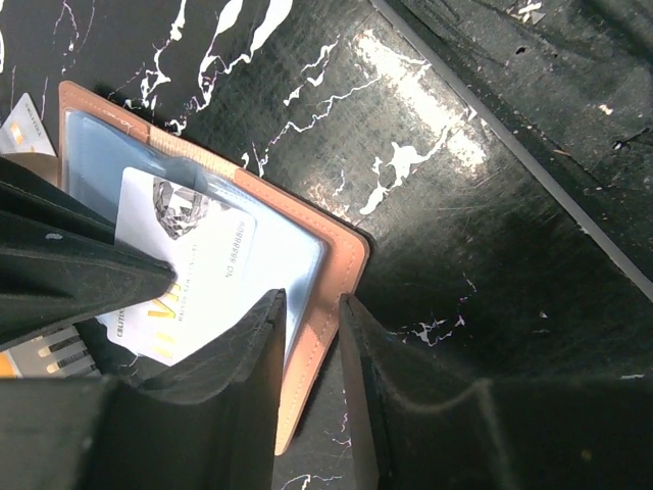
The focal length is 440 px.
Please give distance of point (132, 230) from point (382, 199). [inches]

Approximately 4.0 in.

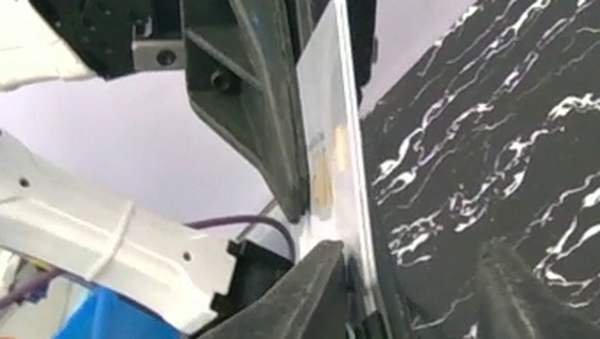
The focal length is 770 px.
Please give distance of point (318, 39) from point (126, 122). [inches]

Approximately 28.7 in.

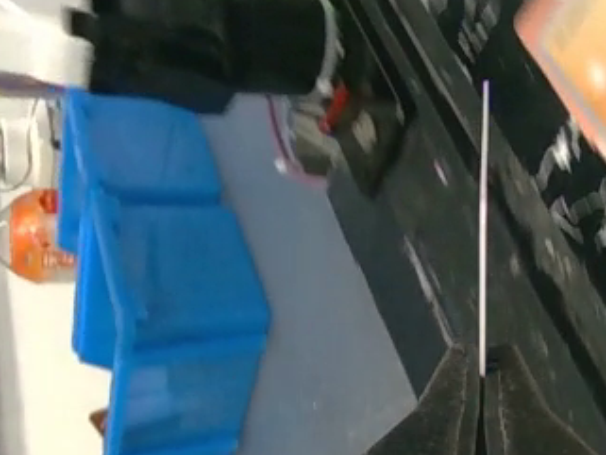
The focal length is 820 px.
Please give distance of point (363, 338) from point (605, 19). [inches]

Approximately 11.0 in.

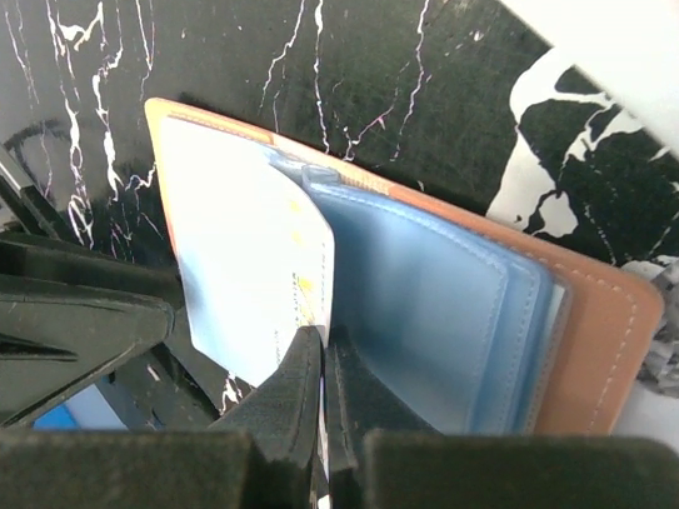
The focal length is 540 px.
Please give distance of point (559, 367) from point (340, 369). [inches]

Approximately 1.7 in.

